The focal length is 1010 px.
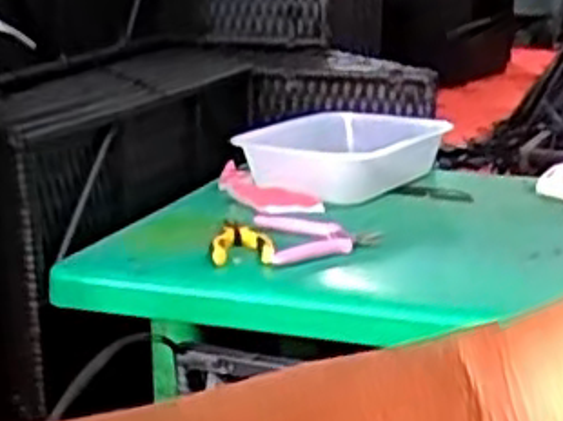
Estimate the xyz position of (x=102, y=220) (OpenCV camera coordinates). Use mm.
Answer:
(-215, 12, 1225)

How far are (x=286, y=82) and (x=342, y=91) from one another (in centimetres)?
8.4

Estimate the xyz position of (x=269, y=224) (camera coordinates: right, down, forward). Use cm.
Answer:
(-1.3, 1.5, 112.9)

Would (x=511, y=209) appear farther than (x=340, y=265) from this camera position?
Yes

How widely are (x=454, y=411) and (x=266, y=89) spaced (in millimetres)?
1254

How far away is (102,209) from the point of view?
119.9 centimetres

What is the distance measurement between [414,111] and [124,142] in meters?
0.531

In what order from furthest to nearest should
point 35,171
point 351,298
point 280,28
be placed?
1. point 280,28
2. point 35,171
3. point 351,298

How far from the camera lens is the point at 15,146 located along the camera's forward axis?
39.80 inches

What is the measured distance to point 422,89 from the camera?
1.471 metres

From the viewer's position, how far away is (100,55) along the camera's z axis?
58.50 inches

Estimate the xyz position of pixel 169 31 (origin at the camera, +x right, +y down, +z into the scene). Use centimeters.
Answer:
(-17.2, -27.5, 157.2)

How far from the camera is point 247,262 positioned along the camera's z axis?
3.333ft

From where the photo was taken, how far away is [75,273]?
100.6 cm

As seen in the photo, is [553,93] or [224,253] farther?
[553,93]

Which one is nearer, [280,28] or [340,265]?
[340,265]

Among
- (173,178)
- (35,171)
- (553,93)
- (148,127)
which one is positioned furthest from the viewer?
(553,93)

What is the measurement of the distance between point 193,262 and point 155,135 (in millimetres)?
249

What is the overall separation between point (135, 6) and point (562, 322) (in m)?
1.294

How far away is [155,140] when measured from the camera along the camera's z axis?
122.0cm

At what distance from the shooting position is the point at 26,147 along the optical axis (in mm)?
1024

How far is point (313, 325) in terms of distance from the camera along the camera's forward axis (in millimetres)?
933

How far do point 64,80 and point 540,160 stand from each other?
2.203ft
